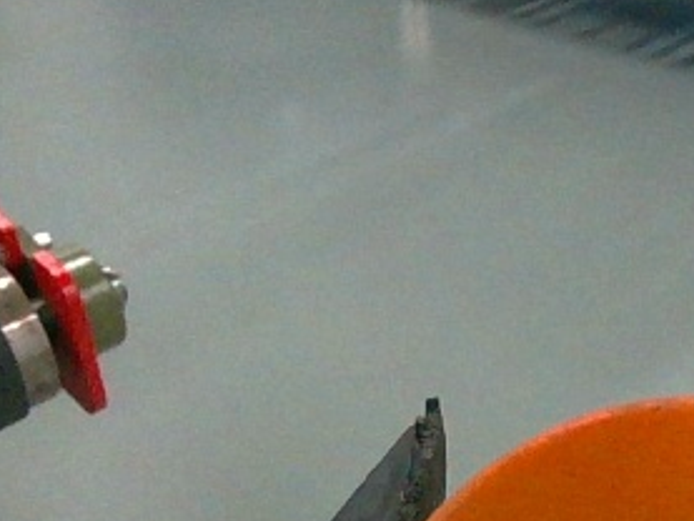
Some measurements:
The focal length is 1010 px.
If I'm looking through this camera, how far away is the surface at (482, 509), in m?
0.071 m

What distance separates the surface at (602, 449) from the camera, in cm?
6.9 cm

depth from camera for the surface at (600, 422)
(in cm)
6.9 cm

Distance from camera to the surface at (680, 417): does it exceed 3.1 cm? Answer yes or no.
Yes

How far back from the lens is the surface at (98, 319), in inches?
23.1 in

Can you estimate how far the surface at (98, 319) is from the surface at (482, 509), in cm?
53.4 cm

